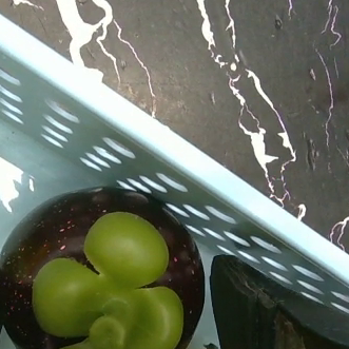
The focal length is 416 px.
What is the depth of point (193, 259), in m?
0.119
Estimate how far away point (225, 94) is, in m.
0.172
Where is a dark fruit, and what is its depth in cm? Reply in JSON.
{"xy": [113, 246], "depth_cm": 10.0}
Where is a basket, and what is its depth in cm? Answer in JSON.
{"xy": [60, 118], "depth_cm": 10.0}
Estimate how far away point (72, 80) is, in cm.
7.8
